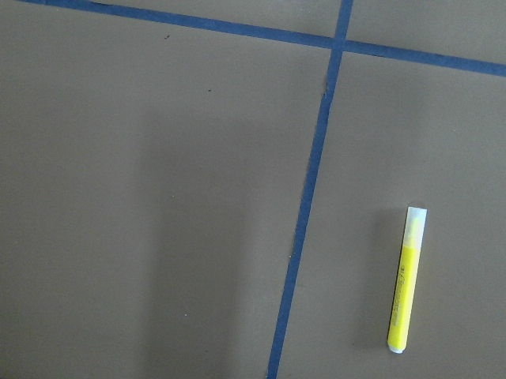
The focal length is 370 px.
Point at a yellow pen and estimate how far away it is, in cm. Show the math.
Pixel: (415, 219)
Endpoints: (395, 352), (417, 207)
Apparent size = sqrt((417 - 395)^2 + (352 - 207)^2) = 147 px
Real size ≈ 13.4 cm
Depth = focal length * real size / apparent size = 370 * 13.4 / 147 = 33.7 cm
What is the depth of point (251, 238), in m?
0.348
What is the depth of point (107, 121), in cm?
35.6
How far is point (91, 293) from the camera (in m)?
0.366
